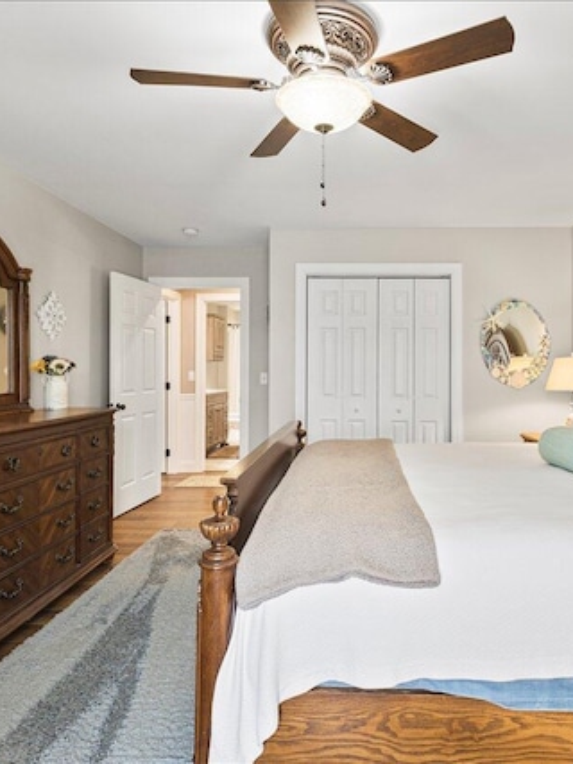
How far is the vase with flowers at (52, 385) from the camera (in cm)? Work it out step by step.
Opposite edges: (53, 355), (53, 410)
True size ≈ 35.8 cm
Size in pixels = 410 - 355 = 55 px
Focal length ≈ 520 px
Depth = focal length · true size / size in pixels = 520 · 35.8 / 55 = 338.5 cm
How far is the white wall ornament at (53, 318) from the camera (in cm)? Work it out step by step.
Opposite edges: (44, 295), (58, 337)
True size ≈ 31.0 cm
Size in pixels = √((58 - 44)² + (337 - 295)²) = 44 px
Depth = focal length · true size / size in pixels = 520 · 31.0 / 44 = 366.4 cm
